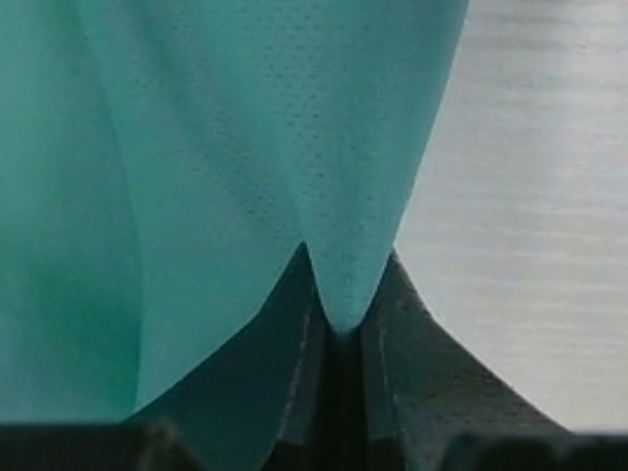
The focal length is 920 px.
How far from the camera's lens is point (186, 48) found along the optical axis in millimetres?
155

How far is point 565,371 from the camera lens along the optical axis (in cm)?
20.7

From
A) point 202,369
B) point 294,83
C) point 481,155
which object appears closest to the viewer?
point 202,369

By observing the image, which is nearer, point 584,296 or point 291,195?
point 291,195

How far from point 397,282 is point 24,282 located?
0.09 metres

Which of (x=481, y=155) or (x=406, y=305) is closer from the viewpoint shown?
(x=406, y=305)

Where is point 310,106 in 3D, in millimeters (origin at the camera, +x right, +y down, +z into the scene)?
(-1, -19, 139)

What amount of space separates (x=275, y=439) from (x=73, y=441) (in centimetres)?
4.3

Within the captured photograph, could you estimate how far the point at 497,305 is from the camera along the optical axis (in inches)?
7.94

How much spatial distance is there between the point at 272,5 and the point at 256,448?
0.08m

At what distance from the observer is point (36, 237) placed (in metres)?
0.18

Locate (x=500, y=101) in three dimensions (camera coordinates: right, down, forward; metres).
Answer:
(0.038, -0.028, 0.190)

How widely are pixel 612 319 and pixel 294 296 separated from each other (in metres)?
0.11

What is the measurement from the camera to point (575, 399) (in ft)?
0.69

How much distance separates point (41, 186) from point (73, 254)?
0.58 inches

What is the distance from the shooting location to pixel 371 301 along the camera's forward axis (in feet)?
0.40

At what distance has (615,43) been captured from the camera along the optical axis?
0.621ft

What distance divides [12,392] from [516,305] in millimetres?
106

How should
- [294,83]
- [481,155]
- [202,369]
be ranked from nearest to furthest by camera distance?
[202,369] → [294,83] → [481,155]

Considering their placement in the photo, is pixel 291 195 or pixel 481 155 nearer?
pixel 291 195

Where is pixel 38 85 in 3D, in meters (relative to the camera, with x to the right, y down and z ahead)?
(-0.052, -0.028, 0.176)

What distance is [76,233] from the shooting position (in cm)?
18.3

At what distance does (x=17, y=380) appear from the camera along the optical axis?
0.19m
